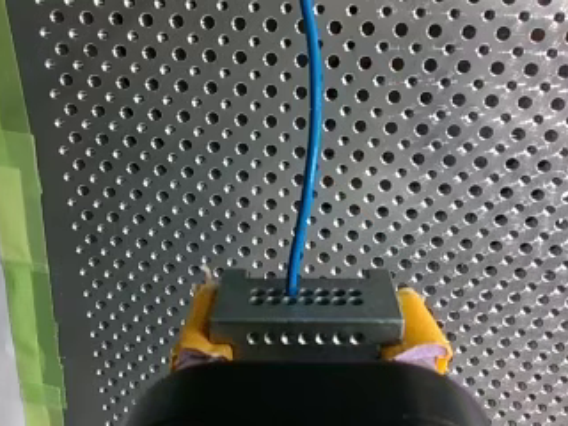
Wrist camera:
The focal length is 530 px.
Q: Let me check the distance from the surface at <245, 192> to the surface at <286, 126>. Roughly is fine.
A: 6 cm
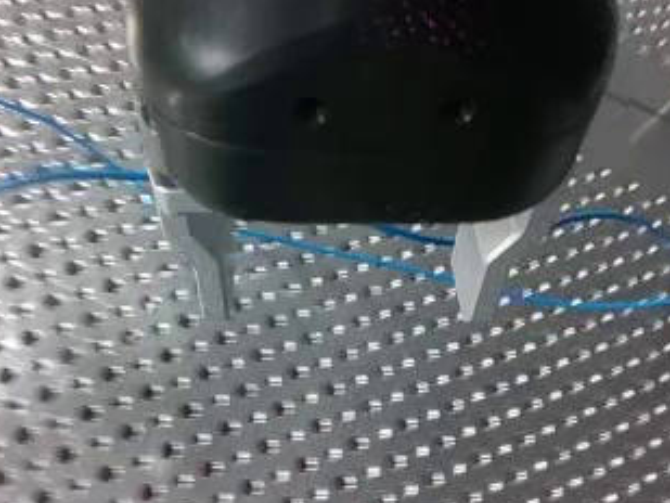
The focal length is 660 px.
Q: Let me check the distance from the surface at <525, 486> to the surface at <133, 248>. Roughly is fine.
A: 23 cm
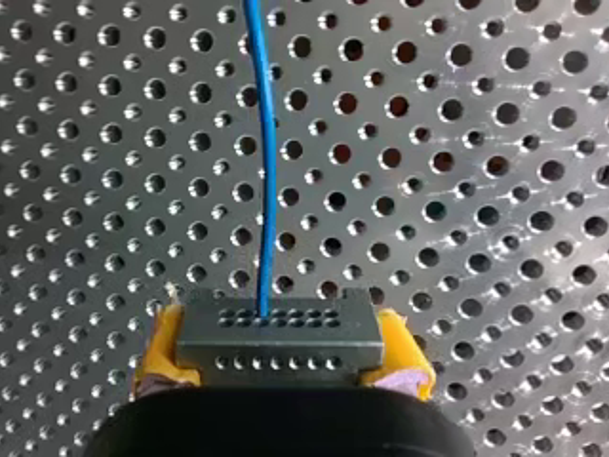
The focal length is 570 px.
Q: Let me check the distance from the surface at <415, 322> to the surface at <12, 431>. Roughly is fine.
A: 22 cm
